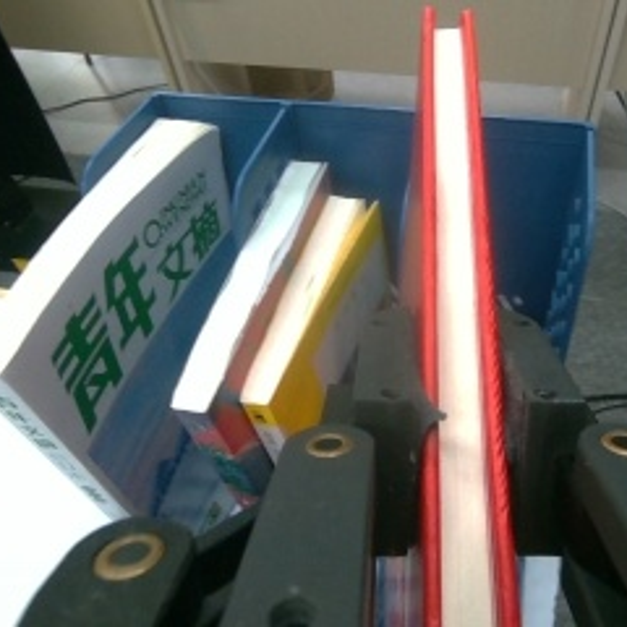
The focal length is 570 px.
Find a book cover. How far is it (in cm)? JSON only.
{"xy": [77, 364], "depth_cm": 26.2}
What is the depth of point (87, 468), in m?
0.28
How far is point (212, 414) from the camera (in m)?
0.23
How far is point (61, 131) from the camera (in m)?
2.00
